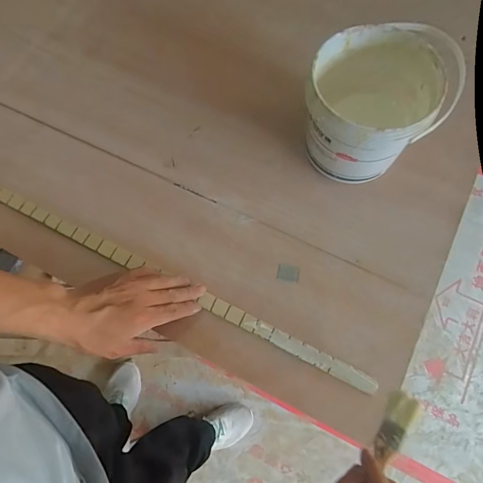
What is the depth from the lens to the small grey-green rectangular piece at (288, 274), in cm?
52.9
